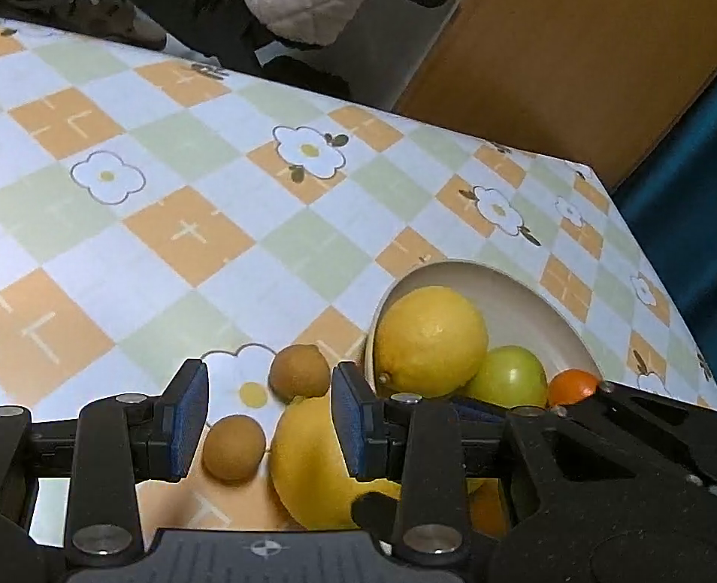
Prompt: How far does the camera sit from pixel [90, 259] in centimetres?
Response: From the viewpoint of this photo, pixel [90, 259] is 25.7 cm away.

Prompt: Pixel [56, 388]: more than 10 cm from the lens or not?
Response: Yes

Prompt: I want to know how far pixel [90, 259] is from pixel [261, 33]. (Unit: centimetres)
Response: The estimated distance from pixel [261, 33] to pixel [90, 259] is 88.8 cm.

Prompt: Pixel [190, 20] vs pixel [393, 157], which is nearer the lens?
Response: When pixel [190, 20] and pixel [393, 157] are compared by distance to the camera, the closer is pixel [393, 157].

Prompt: I need the actual distance from pixel [393, 157] to pixel [190, 20], not the on-screen one. (Unit: centimetres)
Response: Between pixel [393, 157] and pixel [190, 20], the distance is 71.8 cm.

Prompt: Estimate the distance from the camera to pixel [291, 454]. (Unit: centimetres)
Response: From where the picture was taken, pixel [291, 454] is about 21.2 cm away.

Prompt: depth of pixel [261, 33]
(Unit: centimetres)
Response: Pixel [261, 33] has a depth from the camera of 100.0 cm.

Prompt: Estimate how far from the lens pixel [634, 86] is. (Unit: centimetres)
Response: The distance from the camera to pixel [634, 86] is 61.5 cm.

